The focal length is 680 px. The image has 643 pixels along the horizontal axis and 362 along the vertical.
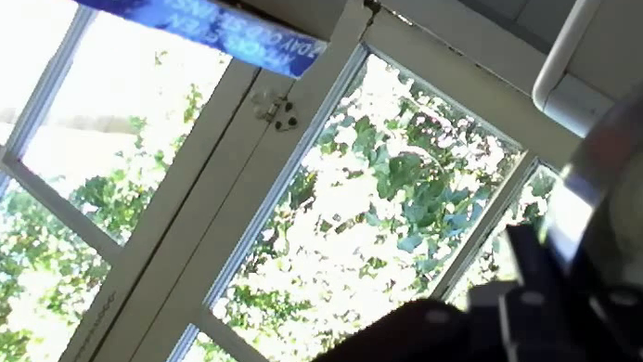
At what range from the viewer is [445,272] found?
0.752m

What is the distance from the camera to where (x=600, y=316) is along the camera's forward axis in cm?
11.5

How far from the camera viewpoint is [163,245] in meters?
0.882

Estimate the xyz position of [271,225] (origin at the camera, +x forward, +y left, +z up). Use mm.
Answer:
(852, 60, -54)

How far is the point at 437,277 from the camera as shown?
764mm

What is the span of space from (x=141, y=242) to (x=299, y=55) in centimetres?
57.3

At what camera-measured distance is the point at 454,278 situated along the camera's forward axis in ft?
2.458

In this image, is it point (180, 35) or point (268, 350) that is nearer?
point (180, 35)

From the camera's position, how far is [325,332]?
0.831 m

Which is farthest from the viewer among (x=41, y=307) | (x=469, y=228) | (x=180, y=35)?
(x=41, y=307)

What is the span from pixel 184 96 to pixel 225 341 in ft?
1.035

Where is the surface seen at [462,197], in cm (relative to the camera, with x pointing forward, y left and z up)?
(74.5, -15.7, -1.8)

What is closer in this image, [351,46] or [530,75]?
[530,75]

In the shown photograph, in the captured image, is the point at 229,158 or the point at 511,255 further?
the point at 229,158

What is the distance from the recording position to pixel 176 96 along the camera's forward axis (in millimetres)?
915

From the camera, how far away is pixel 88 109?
982 millimetres

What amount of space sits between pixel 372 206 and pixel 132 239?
0.321 metres

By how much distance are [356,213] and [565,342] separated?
2.304ft

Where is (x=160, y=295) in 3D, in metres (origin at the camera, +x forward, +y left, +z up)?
(0.887, 0.199, -0.144)

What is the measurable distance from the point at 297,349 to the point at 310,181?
0.687ft

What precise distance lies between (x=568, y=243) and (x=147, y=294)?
816mm

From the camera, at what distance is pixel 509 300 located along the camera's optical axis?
0.123 m

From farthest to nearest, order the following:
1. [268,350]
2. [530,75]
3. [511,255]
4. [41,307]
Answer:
[41,307], [268,350], [530,75], [511,255]
